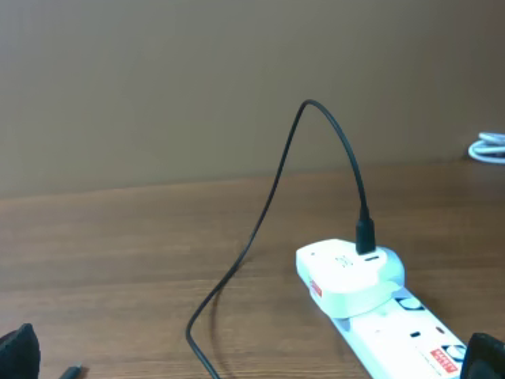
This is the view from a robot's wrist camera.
If the photo were mistakenly rotated 180 degrees and then flipped top-to-bottom, which side of centre would the socket be on, right or left?
left
To push the socket aside, should the gripper travel along the right or left part of the frame?
right
Would pulling the adapter to the right bring it closer to the centre of the photo?
no
